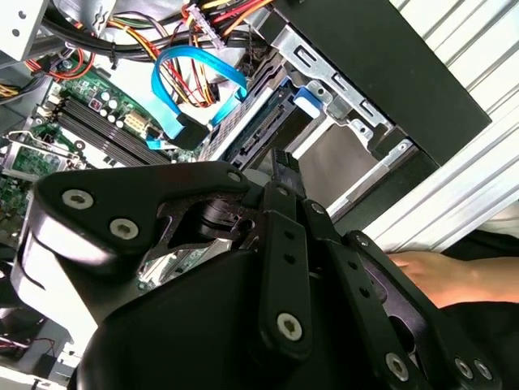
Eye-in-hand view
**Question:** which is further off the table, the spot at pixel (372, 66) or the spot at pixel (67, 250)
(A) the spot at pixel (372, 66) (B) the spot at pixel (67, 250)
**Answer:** B

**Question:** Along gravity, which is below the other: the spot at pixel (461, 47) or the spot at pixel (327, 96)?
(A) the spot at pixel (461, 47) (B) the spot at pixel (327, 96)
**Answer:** A

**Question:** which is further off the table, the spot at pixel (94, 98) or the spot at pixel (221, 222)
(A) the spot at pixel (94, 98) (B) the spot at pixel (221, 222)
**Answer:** B

